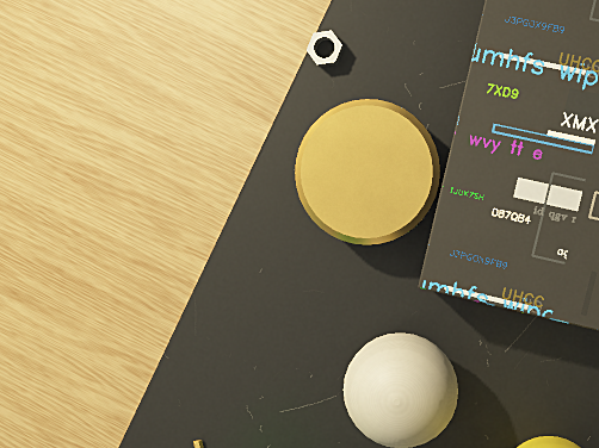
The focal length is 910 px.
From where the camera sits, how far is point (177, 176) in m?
1.521

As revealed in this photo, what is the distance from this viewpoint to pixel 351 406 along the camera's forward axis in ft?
1.693

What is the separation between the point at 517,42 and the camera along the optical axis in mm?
497

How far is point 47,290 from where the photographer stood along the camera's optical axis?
61.59 inches

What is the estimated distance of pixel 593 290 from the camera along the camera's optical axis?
0.492 m

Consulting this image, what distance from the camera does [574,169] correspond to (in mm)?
493

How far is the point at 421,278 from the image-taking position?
0.508 meters

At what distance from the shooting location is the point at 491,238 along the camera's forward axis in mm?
501

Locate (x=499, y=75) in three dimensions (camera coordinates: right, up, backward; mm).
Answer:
(109, 81, -499)

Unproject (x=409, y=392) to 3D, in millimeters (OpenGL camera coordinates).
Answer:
(60, -93, -497)

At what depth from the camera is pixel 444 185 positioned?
50.5 cm

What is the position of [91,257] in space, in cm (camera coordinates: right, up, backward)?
(-35.0, -5.8, -155.0)
